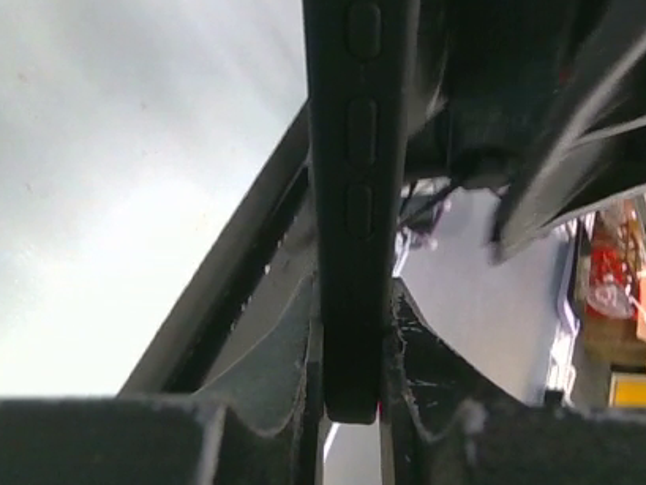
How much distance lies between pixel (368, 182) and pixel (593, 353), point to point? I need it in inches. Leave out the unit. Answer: 166.3
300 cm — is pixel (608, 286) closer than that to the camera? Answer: nope
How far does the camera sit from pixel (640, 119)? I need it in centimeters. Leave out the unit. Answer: 16.8
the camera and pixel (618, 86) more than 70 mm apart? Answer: yep
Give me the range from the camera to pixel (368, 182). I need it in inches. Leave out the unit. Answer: 3.2
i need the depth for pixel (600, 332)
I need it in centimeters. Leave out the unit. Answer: 380.0
